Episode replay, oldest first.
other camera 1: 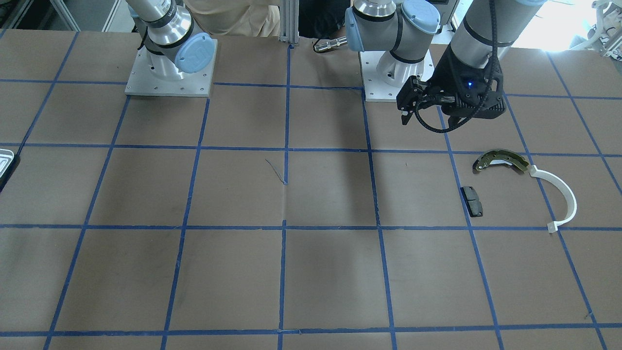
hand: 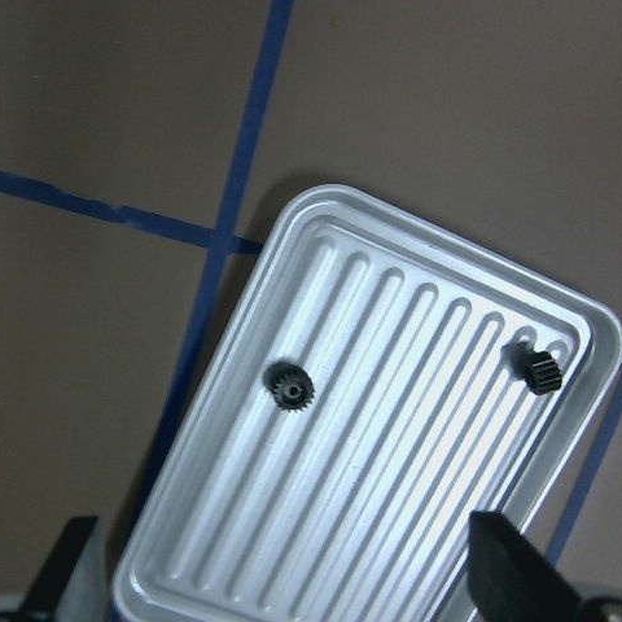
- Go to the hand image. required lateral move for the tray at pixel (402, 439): right
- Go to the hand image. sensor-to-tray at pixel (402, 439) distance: 0.332 metres
